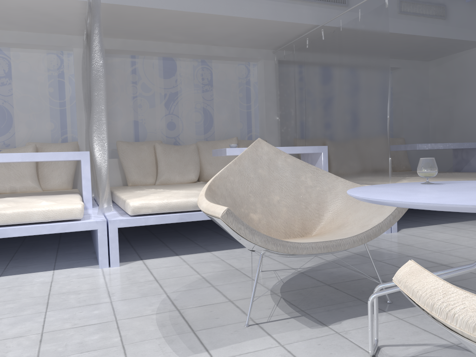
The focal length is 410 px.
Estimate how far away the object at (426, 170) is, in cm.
145.0
